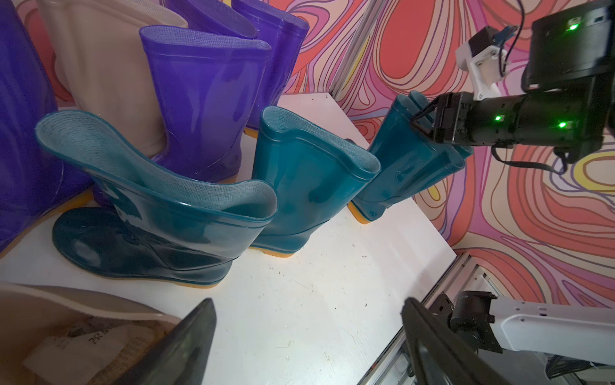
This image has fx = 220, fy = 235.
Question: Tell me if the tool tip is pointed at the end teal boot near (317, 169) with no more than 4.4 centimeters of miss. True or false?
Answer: true

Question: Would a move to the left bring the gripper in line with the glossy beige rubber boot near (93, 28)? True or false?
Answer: true

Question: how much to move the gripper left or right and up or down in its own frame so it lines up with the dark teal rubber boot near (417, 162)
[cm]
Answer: It's 20.5 centimeters right and 5.2 centimeters down in the gripper's frame.

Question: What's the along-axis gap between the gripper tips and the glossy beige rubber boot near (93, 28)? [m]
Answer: That'd be 0.254 meters.

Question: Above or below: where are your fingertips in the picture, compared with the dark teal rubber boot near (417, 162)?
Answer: In the picture, the fingertips are below the dark teal rubber boot near (417, 162).

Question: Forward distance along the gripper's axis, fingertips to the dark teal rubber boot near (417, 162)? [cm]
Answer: Estimated 32.0 centimeters.

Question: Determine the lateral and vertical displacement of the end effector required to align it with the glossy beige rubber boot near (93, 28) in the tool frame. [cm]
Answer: You'd move 26.3 centimeters left and 13.3 centimeters up.

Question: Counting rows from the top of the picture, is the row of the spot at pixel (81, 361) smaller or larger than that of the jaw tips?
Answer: The row number is larger for the spot at pixel (81, 361).

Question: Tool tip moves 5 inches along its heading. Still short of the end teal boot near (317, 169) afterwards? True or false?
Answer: true

